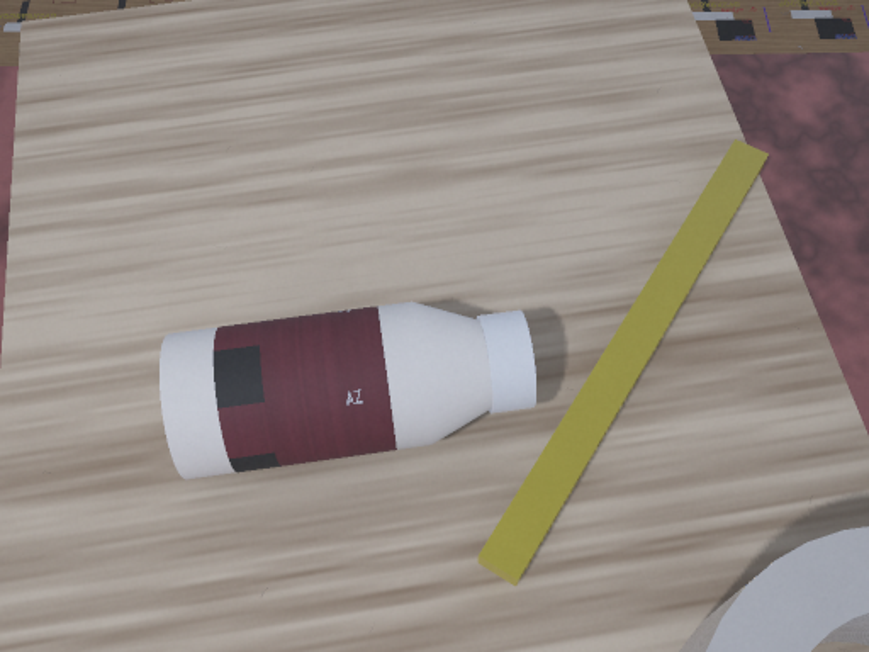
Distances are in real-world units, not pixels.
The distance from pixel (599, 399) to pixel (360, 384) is 8.0 cm.
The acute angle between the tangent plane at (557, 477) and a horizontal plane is 0°.
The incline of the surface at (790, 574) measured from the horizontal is 0°.
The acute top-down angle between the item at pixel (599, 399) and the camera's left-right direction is 57°.
